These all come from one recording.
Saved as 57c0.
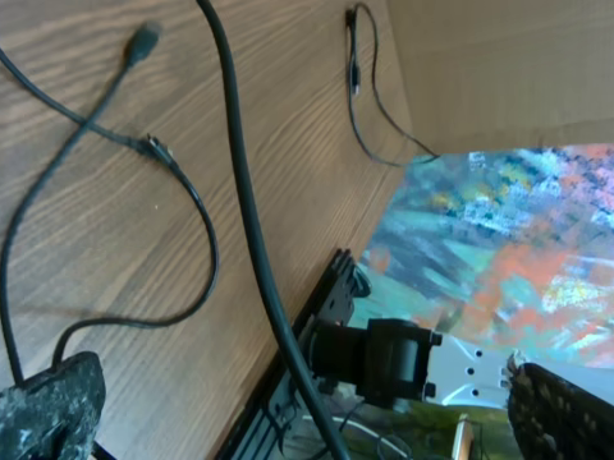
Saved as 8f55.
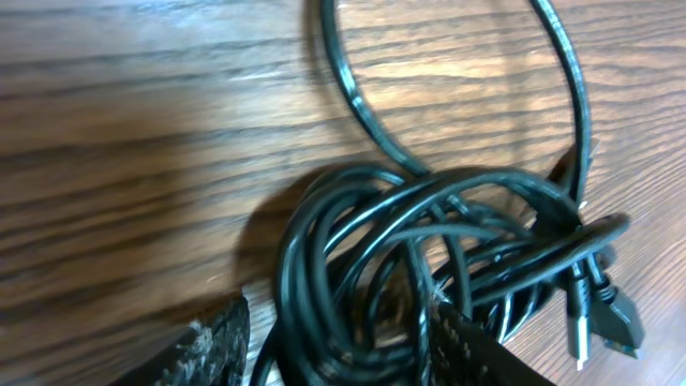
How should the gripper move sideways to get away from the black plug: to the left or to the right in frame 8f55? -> Left
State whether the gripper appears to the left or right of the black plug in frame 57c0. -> Right
